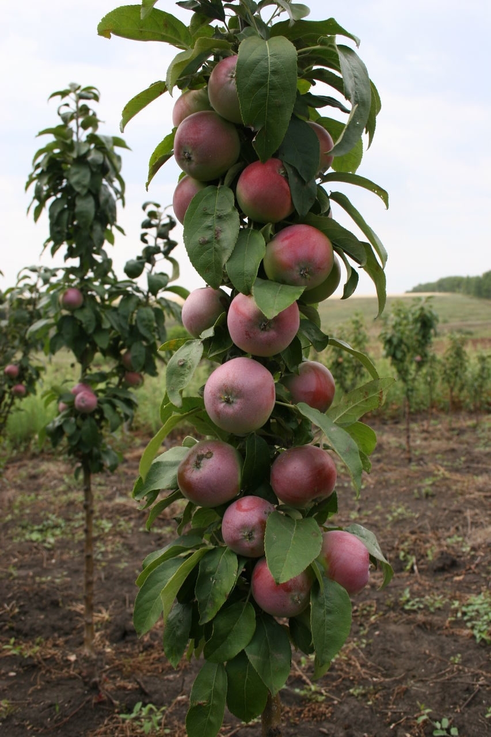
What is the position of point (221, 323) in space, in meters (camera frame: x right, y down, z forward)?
(-0.05, -0.09, 1.10)

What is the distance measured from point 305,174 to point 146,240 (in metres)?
1.94

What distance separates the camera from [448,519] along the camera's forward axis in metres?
4.97

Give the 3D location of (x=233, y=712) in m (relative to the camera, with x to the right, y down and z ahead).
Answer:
(-0.02, 0.64, 1.06)

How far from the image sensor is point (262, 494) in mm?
1115

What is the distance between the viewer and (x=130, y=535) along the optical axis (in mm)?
5027

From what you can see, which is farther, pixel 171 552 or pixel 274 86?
pixel 171 552

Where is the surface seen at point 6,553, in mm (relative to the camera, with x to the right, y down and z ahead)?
(-1949, 1501, 4625)

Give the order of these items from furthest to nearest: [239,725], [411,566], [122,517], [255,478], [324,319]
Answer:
[324,319] → [122,517] → [411,566] → [239,725] → [255,478]

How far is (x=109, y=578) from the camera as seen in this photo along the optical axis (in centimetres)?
413

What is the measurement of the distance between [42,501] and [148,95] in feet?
18.3

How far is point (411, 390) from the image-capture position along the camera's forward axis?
8312 mm

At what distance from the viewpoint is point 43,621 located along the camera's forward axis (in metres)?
3.45

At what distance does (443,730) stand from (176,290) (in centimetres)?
233

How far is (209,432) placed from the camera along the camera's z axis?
3.87 feet

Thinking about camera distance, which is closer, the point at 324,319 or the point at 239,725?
the point at 239,725

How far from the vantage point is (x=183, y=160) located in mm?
1028

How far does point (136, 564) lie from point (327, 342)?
3.71 m

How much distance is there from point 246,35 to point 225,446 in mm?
734

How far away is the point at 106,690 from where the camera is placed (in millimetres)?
2746

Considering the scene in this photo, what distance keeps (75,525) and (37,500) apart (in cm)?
93

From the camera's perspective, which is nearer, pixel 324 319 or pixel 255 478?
pixel 255 478

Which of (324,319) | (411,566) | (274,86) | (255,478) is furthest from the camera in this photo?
(324,319)
